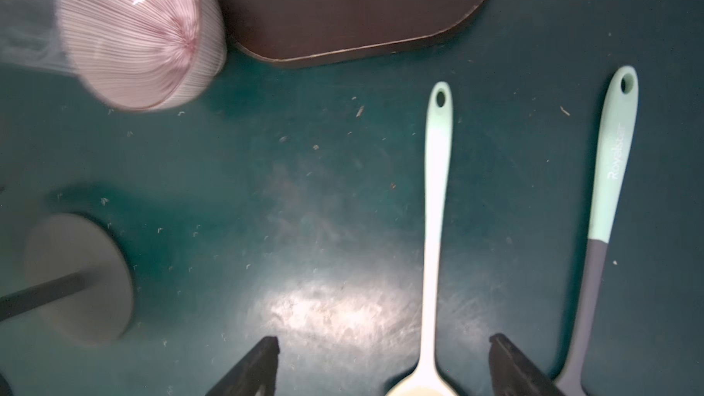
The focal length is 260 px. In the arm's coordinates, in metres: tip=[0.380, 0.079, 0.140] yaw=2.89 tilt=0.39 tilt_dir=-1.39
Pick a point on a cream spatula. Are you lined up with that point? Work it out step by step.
Cream spatula: pixel (436, 217)
Where the gripper would land: (408, 250)
Error right in the picture ≈ 0.023 m
Error up in the picture ≈ 0.029 m
Picture right, in the arm's axes = (cos(yaw), sin(yaw)) = (cos(2.89), sin(2.89)) = (-0.969, 0.249)
Picture up, in the arm's axes = (-sin(yaw), cos(yaw)) = (-0.249, -0.969)
Move = error right × picture right + error up × picture up = 0.023 × (-0.969, 0.249) + 0.029 × (-0.249, -0.969) = (-0.030, -0.022) m
Goal = tip + move = (0.380, 0.079) + (-0.030, -0.022) = (0.350, 0.057) m
Distance to move = √((-0.030)² + (-0.022)²) = 0.037 m
Lined up (within 0.02 m)? 0.037 ≥ 0.02, so no
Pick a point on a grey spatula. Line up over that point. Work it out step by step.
Grey spatula: pixel (594, 290)
Where the gripper would land: (408, 250)
Error right in the picture ≈ 0.138 m
Error up in the picture ≈ -0.019 m
Picture right, in the arm's axes = (cos(yaw), sin(yaw)) = (cos(2.89), sin(2.89)) = (-0.969, 0.249)
Picture up, in the arm's axes = (-sin(yaw), cos(yaw)) = (-0.249, -0.969)
Move = error right × picture right + error up × picture up = 0.138 × (-0.969, 0.249) + (-0.019) × (-0.249, -0.969) = (-0.129, 0.053) m
Goal = tip + move = (0.380, 0.079) + (-0.129, 0.053) = (0.251, 0.132) m
Distance to move = √((-0.129)² + 0.053²) = 0.139 m
Already lined up (within 0.02 m)? 0.139 ≥ 0.02, so no
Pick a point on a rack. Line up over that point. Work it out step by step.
Rack: pixel (80, 251)
Where the gripper would land: (408, 250)
Error right in the picture ≈ -0.350 m
Error up in the picture ≈ -0.019 m
Picture right, in the arm's axes = (cos(yaw), sin(yaw)) = (cos(2.89), sin(2.89)) = (-0.969, 0.249)
Picture up, in the arm's axes = (-sin(yaw), cos(yaw)) = (-0.249, -0.969)
Move = error right × picture right + error up × picture up = -0.350 × (-0.969, 0.249) + (-0.019) × (-0.249, -0.969) = (0.344, -0.069) m
Goal = tip + move = (0.380, 0.079) + (0.344, -0.069) = (0.724, 0.010) m
Distance to move = √(0.344² + (-0.069)²) = 0.351 m
Already lined up (within 0.02 m)? 0.351 ≥ 0.02, so no
